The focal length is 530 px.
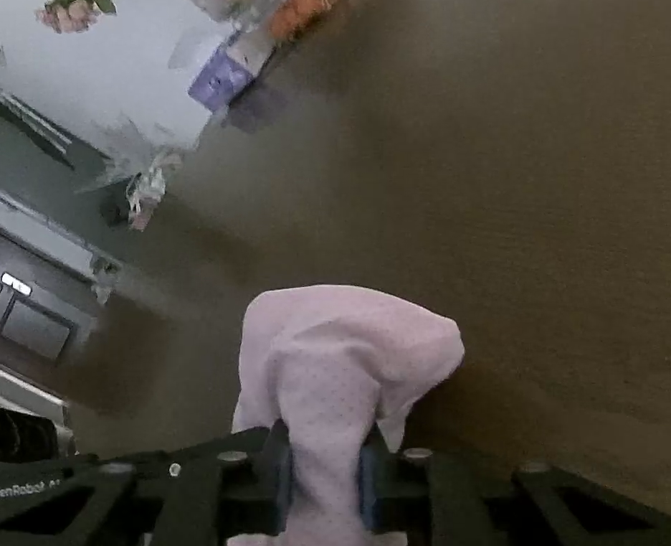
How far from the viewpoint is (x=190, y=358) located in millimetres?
421

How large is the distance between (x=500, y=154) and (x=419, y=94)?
11.9cm

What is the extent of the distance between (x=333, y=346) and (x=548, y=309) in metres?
0.081

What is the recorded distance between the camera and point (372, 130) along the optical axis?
36.4cm

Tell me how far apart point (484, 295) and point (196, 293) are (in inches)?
13.80

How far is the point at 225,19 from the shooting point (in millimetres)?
786

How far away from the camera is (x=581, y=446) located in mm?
139

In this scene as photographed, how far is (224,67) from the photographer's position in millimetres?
806

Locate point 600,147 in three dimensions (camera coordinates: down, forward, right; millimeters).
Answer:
(-51, 190, 105)

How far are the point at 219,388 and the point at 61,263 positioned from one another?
4.347 m

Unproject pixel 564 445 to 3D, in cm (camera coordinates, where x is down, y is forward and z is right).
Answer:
(5.0, 14.3, 6.8)

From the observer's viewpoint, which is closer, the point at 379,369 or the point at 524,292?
the point at 379,369

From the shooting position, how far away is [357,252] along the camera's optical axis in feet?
0.976

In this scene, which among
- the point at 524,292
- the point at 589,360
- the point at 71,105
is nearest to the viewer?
the point at 589,360

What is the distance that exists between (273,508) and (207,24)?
35.64 inches

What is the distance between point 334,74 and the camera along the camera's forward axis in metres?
0.511

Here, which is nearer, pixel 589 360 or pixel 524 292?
pixel 589 360

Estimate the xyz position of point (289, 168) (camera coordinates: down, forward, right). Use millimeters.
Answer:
(-91, 462, -40)

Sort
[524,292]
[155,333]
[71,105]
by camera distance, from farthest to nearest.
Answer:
1. [71,105]
2. [155,333]
3. [524,292]

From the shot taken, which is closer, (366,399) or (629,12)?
(366,399)

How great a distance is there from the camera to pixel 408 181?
29.3cm

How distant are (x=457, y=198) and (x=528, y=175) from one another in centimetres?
4.1

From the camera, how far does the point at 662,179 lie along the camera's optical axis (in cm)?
15.9
